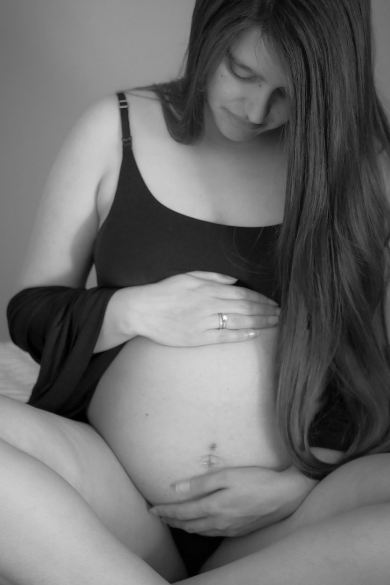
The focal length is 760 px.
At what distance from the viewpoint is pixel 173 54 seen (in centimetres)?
245

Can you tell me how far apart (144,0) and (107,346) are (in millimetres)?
1578

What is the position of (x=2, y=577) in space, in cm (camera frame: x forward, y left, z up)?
(92, 23, -34)

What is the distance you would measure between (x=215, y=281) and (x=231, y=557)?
16.3 inches

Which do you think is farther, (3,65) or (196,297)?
(3,65)

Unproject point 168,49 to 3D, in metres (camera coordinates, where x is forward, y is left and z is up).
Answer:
(2.44, 0.09, 0.79)

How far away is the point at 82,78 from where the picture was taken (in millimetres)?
2421

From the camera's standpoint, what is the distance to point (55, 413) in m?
1.14

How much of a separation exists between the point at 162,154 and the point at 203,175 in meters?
0.08

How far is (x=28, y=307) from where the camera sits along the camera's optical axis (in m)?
1.18

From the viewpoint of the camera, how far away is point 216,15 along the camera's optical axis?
112 cm

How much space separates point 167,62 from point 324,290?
154 centimetres

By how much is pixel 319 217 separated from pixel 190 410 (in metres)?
0.35

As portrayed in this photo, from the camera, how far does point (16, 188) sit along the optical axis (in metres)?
2.53

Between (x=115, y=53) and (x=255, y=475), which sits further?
(x=115, y=53)

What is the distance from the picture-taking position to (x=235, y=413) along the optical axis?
114 centimetres

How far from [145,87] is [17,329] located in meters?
0.51

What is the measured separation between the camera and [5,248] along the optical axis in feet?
8.48

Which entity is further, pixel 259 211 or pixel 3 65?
pixel 3 65

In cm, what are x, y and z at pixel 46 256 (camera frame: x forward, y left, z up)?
(126, 25, 6)

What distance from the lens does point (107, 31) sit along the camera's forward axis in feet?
7.81
